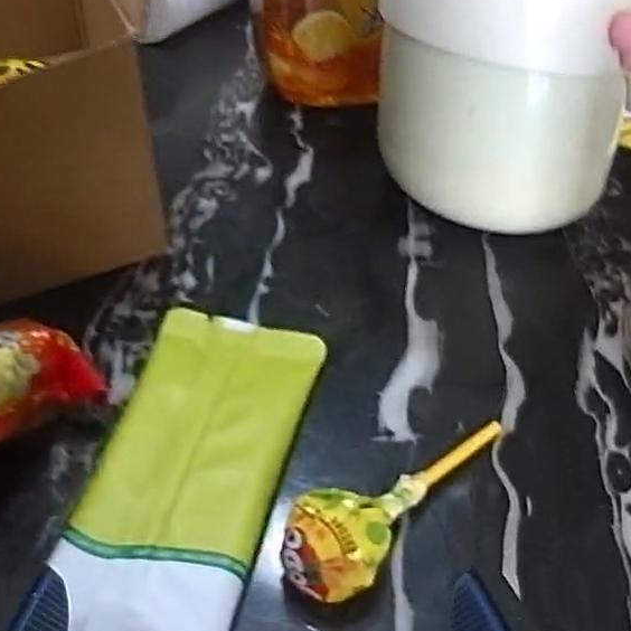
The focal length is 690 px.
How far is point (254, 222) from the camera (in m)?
0.265
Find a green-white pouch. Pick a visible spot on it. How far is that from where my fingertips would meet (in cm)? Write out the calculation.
Where the fingertips would meet: at (265, 581), depth ≈ 12.9 cm
Green-white pouch: at (186, 490), depth ≈ 17.9 cm
Forward = object depth − fingertip depth = 17.9 − 12.9 = 5.0 cm
Right of the fingertips ≈ -2.0 cm
Down from the fingertips ≈ -1.0 cm
Distance = √(forward² + right² + down²) = √(5.0² + (-2.0)² + (-1.0)²) = 5.5 cm
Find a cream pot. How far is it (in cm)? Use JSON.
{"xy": [499, 54], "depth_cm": 18.5}
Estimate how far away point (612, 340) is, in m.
0.217
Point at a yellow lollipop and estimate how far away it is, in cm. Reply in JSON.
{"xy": [342, 535], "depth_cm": 15.2}
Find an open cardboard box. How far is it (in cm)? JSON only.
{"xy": [7, 199], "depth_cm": 21.0}
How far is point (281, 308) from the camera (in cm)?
23.4
